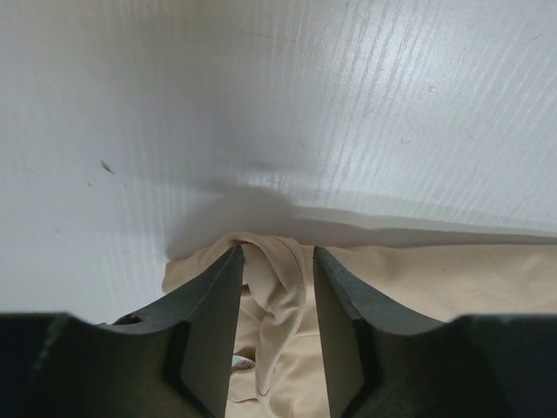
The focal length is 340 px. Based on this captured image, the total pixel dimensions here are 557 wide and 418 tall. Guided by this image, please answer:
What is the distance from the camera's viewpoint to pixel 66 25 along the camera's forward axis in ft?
0.387

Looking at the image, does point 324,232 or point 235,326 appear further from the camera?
point 324,232

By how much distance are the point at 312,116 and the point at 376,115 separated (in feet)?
0.087

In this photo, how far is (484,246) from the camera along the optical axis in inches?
7.43

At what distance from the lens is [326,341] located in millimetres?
107

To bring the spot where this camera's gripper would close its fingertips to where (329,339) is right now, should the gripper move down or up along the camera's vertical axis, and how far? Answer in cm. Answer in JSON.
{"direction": "down", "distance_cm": 1.9}

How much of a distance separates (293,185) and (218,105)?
0.049 metres

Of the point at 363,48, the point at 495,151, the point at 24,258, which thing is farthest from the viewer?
the point at 24,258

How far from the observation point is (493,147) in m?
0.148

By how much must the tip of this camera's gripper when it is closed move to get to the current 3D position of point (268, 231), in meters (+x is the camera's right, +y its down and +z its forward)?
(-0.003, -0.009, 0.026)

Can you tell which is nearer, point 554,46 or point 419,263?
point 554,46

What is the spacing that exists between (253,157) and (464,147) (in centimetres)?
9.2

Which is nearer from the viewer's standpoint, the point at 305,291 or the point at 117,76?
the point at 117,76

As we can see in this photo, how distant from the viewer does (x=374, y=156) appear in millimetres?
150

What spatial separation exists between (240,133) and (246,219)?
0.045 meters

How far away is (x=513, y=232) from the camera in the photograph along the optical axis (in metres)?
0.178

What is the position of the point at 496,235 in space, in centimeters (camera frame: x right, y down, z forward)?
(11.7, 1.1, 17.9)

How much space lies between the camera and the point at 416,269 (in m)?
0.192

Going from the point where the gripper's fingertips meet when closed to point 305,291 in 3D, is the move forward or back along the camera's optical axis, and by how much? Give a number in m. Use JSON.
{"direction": "forward", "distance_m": 0.035}

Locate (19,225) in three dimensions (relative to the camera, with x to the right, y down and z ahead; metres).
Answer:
(-0.128, 0.005, 0.170)

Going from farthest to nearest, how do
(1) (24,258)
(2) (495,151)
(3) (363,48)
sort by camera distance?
(1) (24,258) > (2) (495,151) > (3) (363,48)

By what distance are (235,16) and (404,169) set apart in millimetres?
94

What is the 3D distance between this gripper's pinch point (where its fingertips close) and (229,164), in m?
0.044

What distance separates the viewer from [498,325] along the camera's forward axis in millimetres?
33

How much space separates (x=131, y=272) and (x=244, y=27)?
14.0cm

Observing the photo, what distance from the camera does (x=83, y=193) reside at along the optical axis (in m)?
0.159

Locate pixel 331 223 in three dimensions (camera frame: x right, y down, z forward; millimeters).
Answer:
(27, 5, 172)
